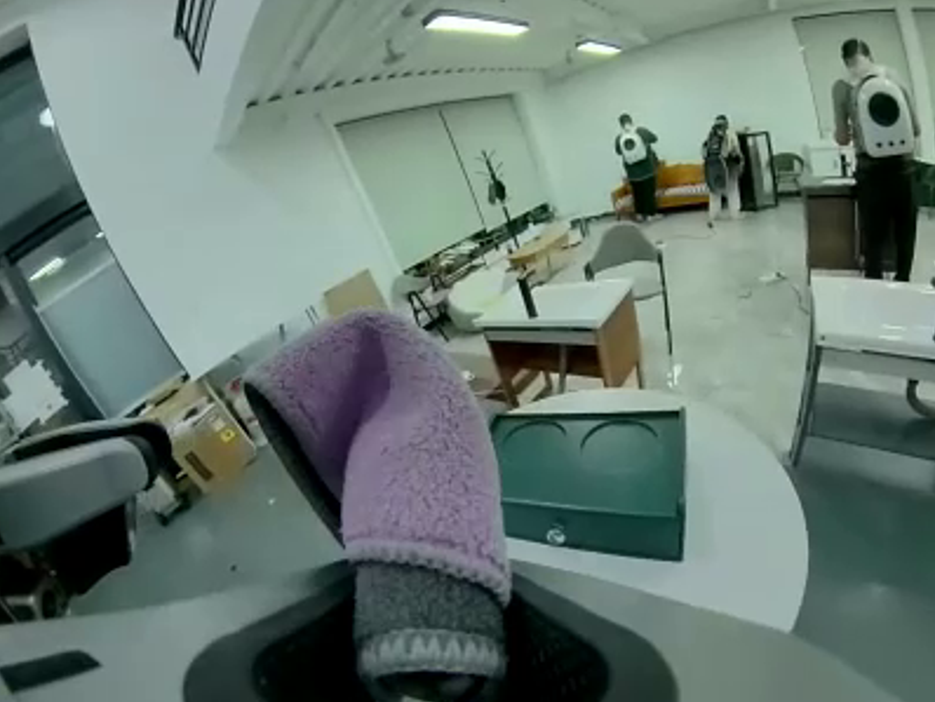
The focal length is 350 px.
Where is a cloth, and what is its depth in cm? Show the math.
Pixel: (384, 449)
Endpoints: (336, 541), (498, 476)
Span in pixels = √((498 − 336)² + (541 − 476)²) = 175 px
Actual span ≈ 4.3 cm
Distance from the camera = focal length × actual span ÷ span in pixels = 350 × 4.3 ÷ 175 = 8.6 cm
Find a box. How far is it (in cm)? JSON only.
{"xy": [593, 473], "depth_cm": 34.7}
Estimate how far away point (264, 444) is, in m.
2.640
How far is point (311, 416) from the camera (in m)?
0.102
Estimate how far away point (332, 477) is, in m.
0.102
